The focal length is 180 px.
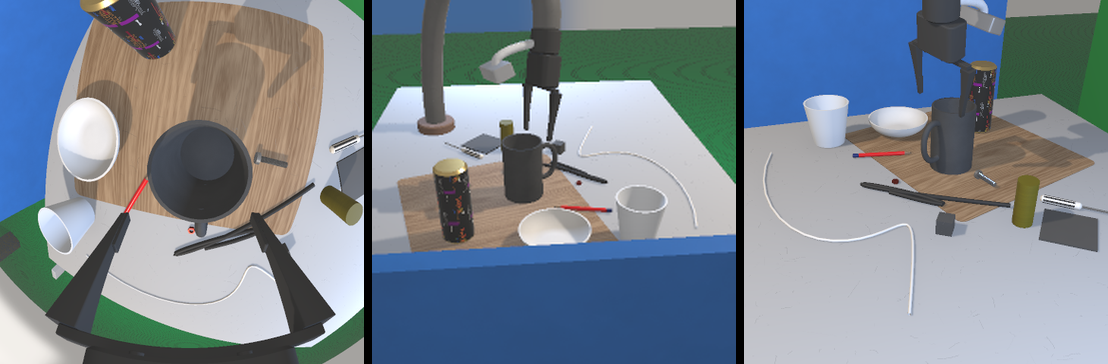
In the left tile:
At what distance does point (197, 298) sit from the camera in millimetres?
306

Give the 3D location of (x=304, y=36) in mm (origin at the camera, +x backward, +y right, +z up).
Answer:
(-149, 164, 201)

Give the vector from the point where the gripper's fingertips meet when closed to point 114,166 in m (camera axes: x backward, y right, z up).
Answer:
(-0.132, -0.105, 0.047)

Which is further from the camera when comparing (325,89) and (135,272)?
(135,272)

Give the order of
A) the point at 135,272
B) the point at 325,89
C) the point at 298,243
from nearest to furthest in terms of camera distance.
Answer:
the point at 325,89
the point at 298,243
the point at 135,272

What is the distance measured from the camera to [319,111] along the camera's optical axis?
6.97 inches

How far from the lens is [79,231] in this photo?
0.236m

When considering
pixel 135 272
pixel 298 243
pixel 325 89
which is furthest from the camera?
pixel 135 272

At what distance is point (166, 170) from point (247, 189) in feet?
0.253

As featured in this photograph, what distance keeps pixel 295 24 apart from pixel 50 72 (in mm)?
586

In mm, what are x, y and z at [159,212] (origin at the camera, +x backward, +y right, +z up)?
(-261, -33, -44)

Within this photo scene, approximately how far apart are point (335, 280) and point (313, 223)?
190mm

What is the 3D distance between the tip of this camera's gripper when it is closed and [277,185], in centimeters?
15.5

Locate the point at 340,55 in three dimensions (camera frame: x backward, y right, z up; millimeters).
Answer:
(-142, 226, 185)

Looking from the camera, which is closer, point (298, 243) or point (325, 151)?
point (325, 151)

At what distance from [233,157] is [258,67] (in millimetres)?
123

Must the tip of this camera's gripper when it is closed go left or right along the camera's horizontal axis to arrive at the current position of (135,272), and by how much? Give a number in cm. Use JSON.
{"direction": "left", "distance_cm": 9.8}

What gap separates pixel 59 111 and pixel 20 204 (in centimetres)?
45.0

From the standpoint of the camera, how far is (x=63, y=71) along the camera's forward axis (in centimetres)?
40.0

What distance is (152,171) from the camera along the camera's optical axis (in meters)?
0.131

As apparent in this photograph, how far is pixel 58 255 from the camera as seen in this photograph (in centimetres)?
36.2

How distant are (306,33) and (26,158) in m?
0.732

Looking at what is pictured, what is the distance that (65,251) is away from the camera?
0.233m

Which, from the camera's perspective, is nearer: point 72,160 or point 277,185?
point 277,185

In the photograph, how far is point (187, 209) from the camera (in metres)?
0.145

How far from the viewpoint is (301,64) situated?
0.538 ft

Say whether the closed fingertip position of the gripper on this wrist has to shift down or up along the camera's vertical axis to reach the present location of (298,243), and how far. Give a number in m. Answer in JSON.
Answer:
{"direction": "down", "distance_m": 0.074}
